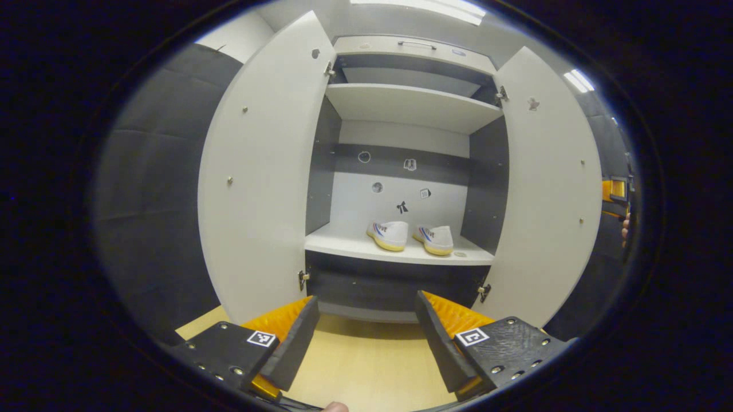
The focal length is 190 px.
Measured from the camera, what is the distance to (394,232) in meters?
0.490

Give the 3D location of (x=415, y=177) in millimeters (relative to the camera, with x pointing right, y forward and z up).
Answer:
(180, 646, 128)

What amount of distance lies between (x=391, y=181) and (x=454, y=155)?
27.6cm

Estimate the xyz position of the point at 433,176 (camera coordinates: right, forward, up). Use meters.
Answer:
(0.249, 0.635, 0.132)

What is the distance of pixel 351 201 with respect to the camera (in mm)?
689

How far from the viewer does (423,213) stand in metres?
0.664

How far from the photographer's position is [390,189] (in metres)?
0.665

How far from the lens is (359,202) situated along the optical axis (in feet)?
2.253

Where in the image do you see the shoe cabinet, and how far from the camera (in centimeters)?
(409, 171), 64.7 centimeters

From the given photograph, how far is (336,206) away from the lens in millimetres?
698

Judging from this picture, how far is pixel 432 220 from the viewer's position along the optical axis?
26.10 inches

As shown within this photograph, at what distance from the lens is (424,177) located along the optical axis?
641mm

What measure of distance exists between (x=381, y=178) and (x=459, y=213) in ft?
1.115
